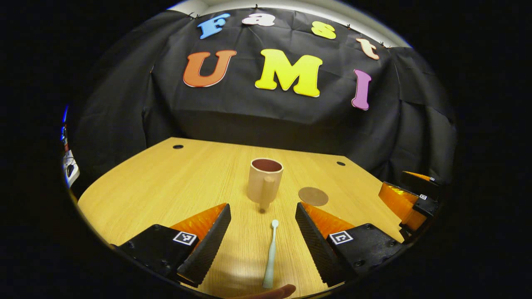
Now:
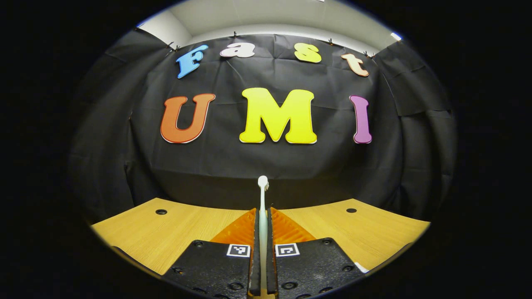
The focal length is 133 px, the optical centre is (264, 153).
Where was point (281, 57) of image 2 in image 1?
[298, 29]
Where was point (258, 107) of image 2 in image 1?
[273, 63]
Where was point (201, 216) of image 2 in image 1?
[214, 147]
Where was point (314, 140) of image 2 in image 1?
[317, 95]
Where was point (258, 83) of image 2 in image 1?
[276, 46]
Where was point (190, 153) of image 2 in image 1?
[210, 94]
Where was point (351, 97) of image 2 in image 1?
[356, 70]
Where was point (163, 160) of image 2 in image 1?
[184, 102]
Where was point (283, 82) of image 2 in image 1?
[297, 48]
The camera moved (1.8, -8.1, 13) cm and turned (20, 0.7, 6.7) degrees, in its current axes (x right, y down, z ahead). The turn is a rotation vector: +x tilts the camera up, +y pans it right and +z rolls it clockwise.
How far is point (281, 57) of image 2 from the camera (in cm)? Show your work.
Same point in image 1: (298, 29)
Lens distortion: too large to triangulate
Depth by eye ≈ 60.6 cm
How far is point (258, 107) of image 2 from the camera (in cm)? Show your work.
Same point in image 1: (273, 63)
Lens distortion: too large to triangulate
Depth by eye ≈ 55.7 cm
